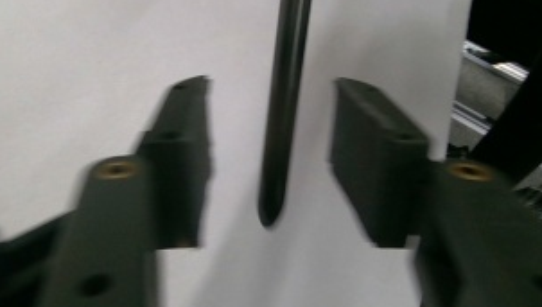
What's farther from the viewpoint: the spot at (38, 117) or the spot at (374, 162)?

I'd go with the spot at (38, 117).

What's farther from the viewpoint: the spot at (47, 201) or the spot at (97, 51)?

I'd go with the spot at (97, 51).

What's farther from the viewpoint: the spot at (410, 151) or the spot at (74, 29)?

I'd go with the spot at (74, 29).

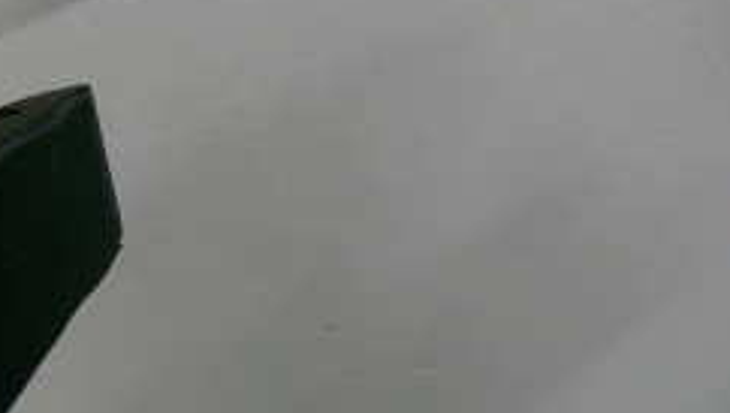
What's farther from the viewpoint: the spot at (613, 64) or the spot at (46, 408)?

I'd go with the spot at (613, 64).

